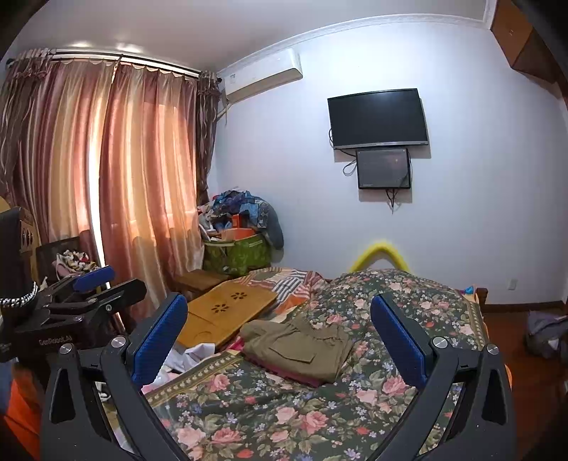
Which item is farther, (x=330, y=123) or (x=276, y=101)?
(x=276, y=101)

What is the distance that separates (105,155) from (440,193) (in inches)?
99.86

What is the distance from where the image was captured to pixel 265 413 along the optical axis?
33.2 cm

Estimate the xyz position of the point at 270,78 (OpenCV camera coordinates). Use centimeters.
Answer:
(-6.7, -144.2, 164.1)

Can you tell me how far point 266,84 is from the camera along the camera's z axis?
1.751 meters

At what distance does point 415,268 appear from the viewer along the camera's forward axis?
1.438 meters

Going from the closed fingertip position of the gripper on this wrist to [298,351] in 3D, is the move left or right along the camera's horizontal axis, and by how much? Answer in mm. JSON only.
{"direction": "right", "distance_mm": 51}

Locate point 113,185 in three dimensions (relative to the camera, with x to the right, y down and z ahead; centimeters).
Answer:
(-126.2, -38.0, 130.9)

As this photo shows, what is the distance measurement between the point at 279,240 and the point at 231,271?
507 millimetres

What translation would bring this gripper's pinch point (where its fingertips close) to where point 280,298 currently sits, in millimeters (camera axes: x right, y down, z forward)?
(15, 297, 1000)

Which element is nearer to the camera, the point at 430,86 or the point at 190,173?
the point at 430,86

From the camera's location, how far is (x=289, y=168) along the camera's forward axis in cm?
186.1

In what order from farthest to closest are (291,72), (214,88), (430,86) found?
1. (214,88)
2. (291,72)
3. (430,86)

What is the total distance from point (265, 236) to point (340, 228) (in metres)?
0.669

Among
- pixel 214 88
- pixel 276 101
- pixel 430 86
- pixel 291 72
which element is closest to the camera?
pixel 430 86

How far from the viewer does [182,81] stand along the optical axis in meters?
1.782

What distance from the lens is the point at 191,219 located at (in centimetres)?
193.3

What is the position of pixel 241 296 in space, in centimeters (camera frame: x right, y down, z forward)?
(-17.8, 29.8, 103.6)

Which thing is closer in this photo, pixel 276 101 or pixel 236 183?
pixel 276 101

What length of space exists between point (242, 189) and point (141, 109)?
4.297 ft

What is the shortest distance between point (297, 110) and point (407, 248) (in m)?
1.459

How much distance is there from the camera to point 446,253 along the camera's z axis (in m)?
1.285

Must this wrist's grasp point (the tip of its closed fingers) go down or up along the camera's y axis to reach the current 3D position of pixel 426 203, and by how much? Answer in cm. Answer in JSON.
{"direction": "up", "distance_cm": 26.9}

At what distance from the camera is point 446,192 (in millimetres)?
1212

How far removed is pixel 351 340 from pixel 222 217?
165.1 centimetres

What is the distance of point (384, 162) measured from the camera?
4.458 ft

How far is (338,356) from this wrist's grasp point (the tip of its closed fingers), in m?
0.438
